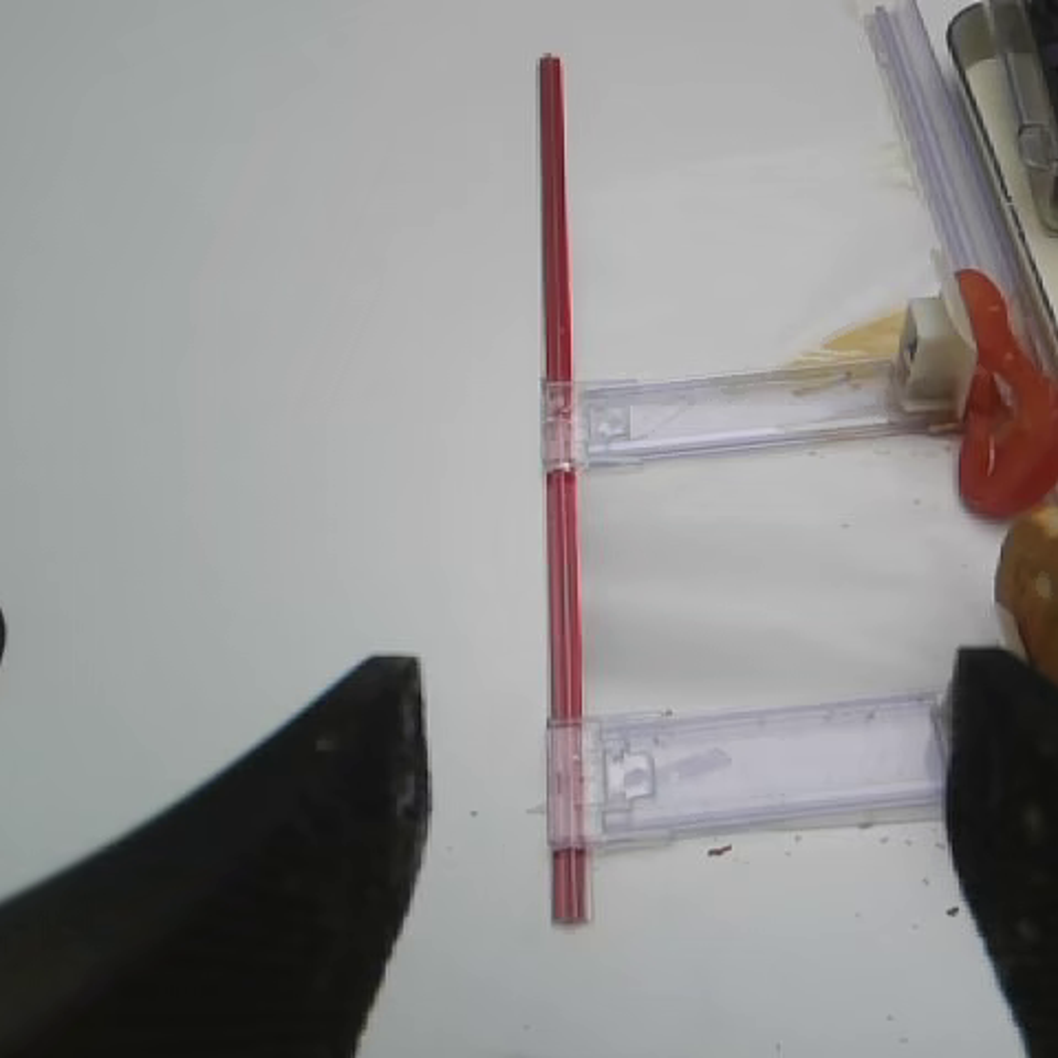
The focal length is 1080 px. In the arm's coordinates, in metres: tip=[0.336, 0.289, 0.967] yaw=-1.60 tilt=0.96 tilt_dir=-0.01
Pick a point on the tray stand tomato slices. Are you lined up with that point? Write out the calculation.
Tray stand tomato slices: pixel (1008, 406)
Where the gripper would land, going straight down: (696, 1011)
Error right in the picture ~ 0.112 m
Error up in the picture ~ 0.185 m
Picture right, in the arm's axes = (cos(yaw), sin(yaw)) = (cos(-1.60), sin(-1.60)) = (-0.029, -1.000)
Picture up, in the arm's axes = (-sin(yaw), cos(yaw)) = (1.000, -0.029)
Move = error right * picture right + error up * picture up = 0.112 * (-0.029, -1.000) + 0.185 * (1.000, -0.029) = (0.182, -0.117) m
New position = tip + move = (0.336, 0.289) + (0.182, -0.117) = (0.518, 0.172) m
Distance to move = sqrt(0.182**2 + (-0.117)**2) = 0.216 m
Lined up (within 0.02 m)? 0.216 >= 0.02, so no
